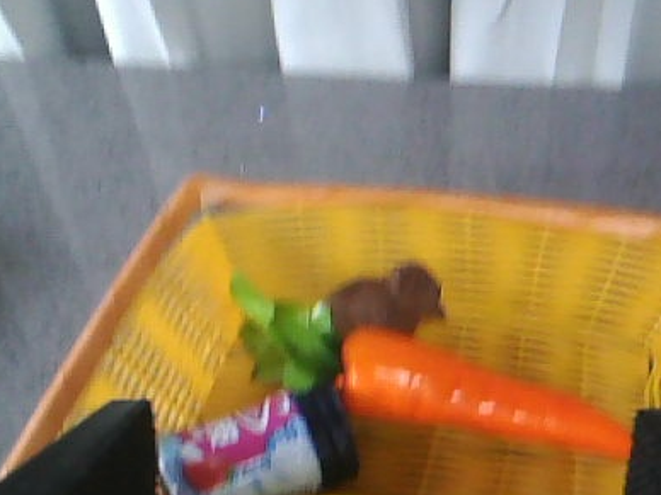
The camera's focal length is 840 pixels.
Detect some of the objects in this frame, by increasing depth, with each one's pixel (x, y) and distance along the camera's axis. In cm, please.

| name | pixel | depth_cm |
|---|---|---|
| orange toy carrot | [387, 375] | 36.7 |
| brown plush toy | [409, 295] | 40.9 |

